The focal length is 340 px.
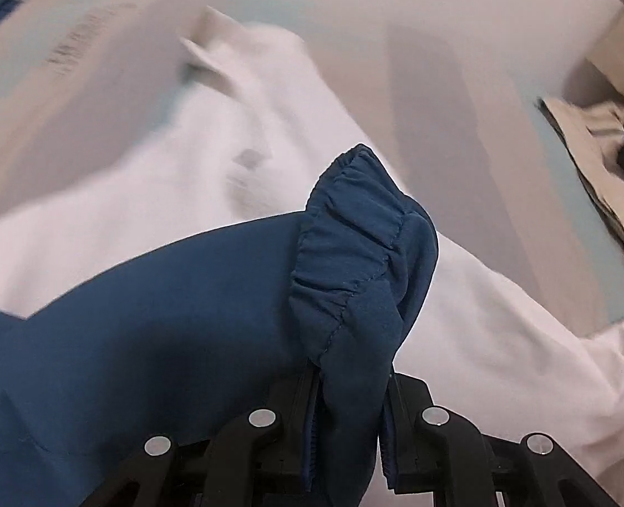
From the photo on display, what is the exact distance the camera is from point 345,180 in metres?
0.108

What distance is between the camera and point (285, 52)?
1.104 feet

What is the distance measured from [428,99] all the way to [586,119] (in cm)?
51.0

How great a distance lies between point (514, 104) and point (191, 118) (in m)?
0.562

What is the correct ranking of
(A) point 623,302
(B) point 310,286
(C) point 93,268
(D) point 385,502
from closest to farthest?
(B) point 310,286
(D) point 385,502
(C) point 93,268
(A) point 623,302

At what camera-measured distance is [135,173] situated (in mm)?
244

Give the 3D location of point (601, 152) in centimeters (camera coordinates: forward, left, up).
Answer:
(52.5, -62.1, 23.7)

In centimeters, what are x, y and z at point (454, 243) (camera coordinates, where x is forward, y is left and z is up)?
(28.3, -12.4, 1.0)

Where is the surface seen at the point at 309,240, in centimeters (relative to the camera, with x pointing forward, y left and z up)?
(10.3, 0.1, 0.4)

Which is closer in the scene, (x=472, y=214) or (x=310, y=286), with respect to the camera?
(x=310, y=286)

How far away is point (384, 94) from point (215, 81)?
0.745 feet

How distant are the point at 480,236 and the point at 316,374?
0.294 m

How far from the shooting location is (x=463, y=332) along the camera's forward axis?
234mm

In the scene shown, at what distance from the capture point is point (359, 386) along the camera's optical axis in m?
0.086

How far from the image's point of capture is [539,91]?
0.595 metres

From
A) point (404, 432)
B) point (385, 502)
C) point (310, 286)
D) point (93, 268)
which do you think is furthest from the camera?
point (93, 268)

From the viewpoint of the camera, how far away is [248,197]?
258 millimetres

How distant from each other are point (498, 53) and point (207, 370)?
86.2 centimetres

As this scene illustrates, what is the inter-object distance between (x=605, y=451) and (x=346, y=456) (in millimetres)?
295

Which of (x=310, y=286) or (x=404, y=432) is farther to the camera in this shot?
(x=310, y=286)

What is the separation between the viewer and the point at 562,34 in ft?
1.724

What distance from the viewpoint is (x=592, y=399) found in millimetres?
207

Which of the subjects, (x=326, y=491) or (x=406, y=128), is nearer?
(x=326, y=491)
